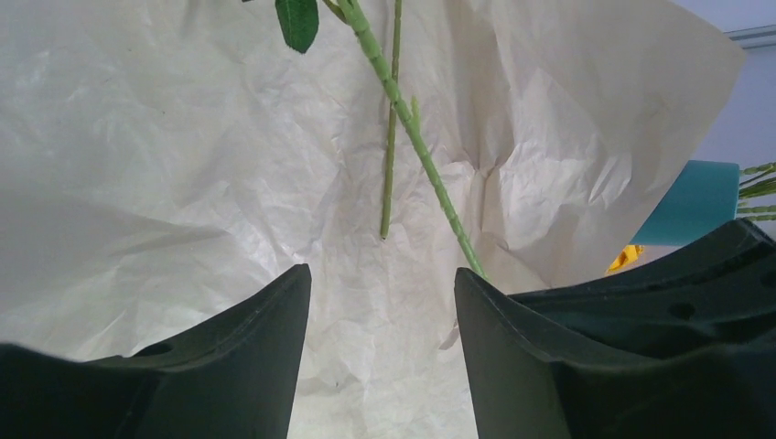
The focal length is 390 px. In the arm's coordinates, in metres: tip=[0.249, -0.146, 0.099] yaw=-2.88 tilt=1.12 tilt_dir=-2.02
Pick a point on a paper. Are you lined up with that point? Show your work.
Paper: at (192, 139)
Where the gripper would land if lowered straight down: (250, 248)
Gap right in the image ≈ -0.025 m
Gap up in the image ≈ 0.052 m
Image right, in the arm's axes = (cos(yaw), sin(yaw)) = (cos(-2.88), sin(-2.88)) = (-0.966, -0.259)
Image up, in the arm's axes = (-sin(yaw), cos(yaw)) = (0.259, -0.966)
Move = gap right * image right + gap up * image up = -0.025 * (-0.966, -0.259) + 0.052 * (0.259, -0.966) = (0.038, -0.044) m
Goal = tip + move = (0.249, -0.146) + (0.038, -0.044) = (0.287, -0.190) m
Distance to move = sqrt(0.038^2 + (-0.044)^2) = 0.058 m
Lined up (within 0.02 m)? 0.058 >= 0.02, so no
